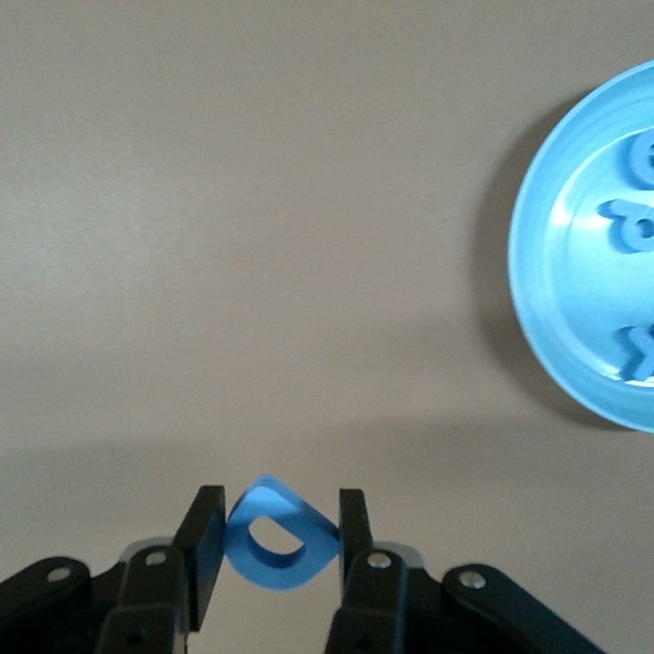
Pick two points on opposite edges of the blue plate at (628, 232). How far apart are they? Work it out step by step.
Actual span ≈ 18.2 cm
Edge pixels: (626, 72), (626, 424)
Span in the image = 424 − 72 = 352 px
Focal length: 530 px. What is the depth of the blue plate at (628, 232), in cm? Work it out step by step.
Depth = focal length × actual span ÷ span in the image = 530 × 18.2 ÷ 352 = 27.4 cm
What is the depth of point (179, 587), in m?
0.11
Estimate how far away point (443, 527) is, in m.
0.32
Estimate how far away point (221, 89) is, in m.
0.29
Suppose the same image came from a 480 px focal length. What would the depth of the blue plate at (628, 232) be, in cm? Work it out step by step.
Depth = focal length × actual span ÷ span in the image = 480 × 18.2 ÷ 352 = 24.8 cm
